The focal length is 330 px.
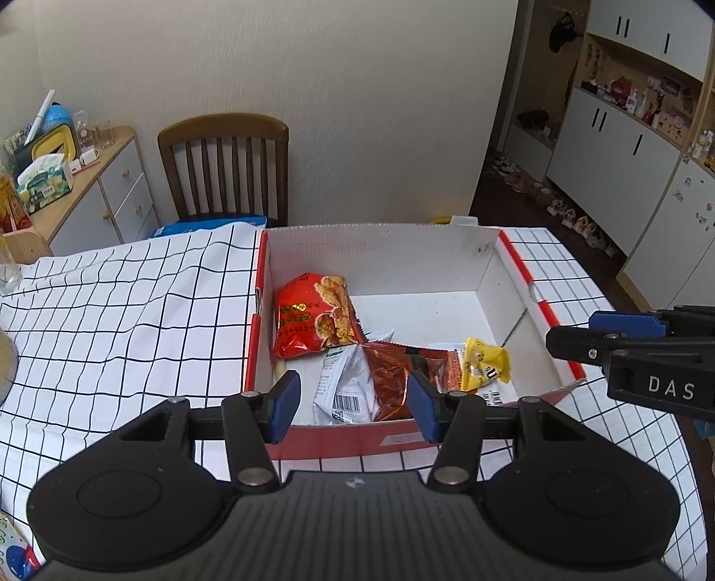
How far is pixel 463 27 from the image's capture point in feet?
2.601

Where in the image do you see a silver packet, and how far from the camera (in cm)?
(344, 389), 31.1 cm

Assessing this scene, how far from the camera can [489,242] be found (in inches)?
15.27

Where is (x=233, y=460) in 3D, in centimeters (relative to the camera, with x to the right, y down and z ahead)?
(-2.6, 3.6, 6.4)

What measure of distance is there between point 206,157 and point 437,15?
901 millimetres

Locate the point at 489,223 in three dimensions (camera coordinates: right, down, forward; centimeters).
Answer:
(87.3, -47.4, 198.1)

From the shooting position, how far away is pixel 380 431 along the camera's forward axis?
0.741ft

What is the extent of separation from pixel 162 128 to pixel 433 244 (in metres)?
0.998

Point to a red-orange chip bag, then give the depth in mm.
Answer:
[313,317], 334 mm

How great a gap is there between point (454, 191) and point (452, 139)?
0.247m

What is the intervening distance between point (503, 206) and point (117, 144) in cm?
229.2

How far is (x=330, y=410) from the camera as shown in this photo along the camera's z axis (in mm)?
282

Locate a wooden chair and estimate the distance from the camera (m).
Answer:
(224, 166), 1.017 m

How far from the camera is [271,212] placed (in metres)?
1.115

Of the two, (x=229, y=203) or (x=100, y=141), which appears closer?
(x=100, y=141)

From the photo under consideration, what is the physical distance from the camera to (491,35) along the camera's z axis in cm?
81.4

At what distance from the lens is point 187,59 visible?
72.3 centimetres

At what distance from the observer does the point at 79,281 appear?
0.407 metres

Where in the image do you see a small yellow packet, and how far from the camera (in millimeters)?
(485,362), 300 millimeters

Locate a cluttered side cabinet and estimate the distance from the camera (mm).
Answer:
(103, 188), 676 mm

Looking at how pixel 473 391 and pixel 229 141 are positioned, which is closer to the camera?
pixel 473 391

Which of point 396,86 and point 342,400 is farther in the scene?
point 396,86

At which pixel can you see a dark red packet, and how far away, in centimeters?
[389,380], 30.6 centimeters
